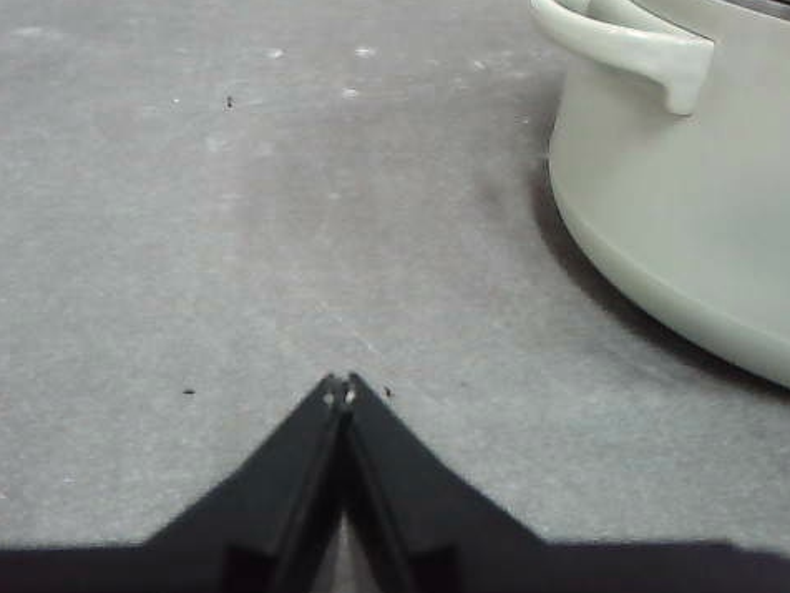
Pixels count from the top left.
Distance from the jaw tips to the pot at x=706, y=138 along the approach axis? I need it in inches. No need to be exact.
5 inches.

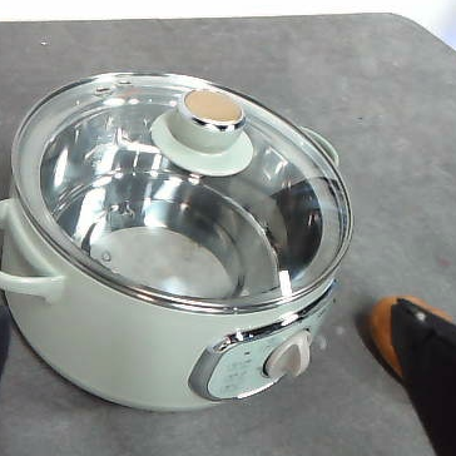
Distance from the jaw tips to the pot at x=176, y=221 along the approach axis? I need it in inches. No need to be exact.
15 inches.

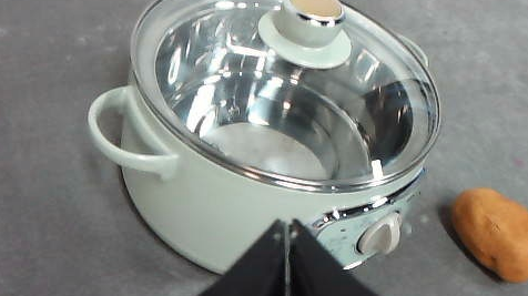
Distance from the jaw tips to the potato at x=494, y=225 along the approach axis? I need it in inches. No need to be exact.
11 inches.

